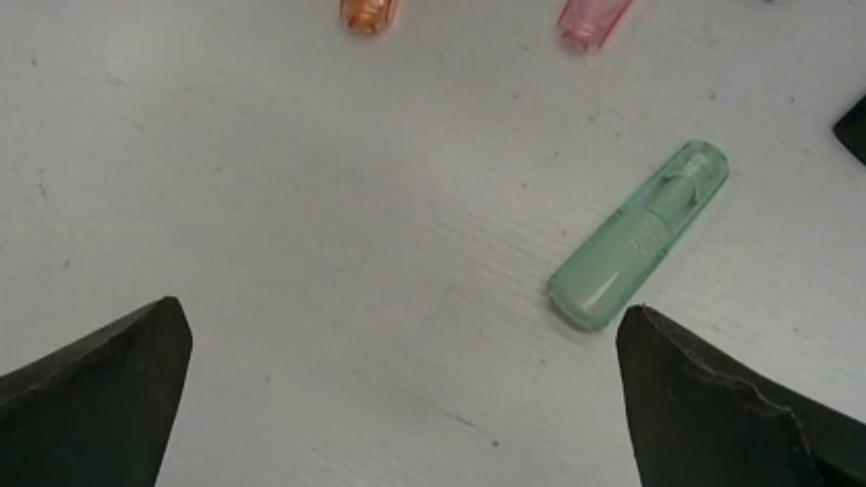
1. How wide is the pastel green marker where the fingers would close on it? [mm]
About 24mm.
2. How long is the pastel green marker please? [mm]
About 87mm.
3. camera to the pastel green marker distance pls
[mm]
About 296mm.
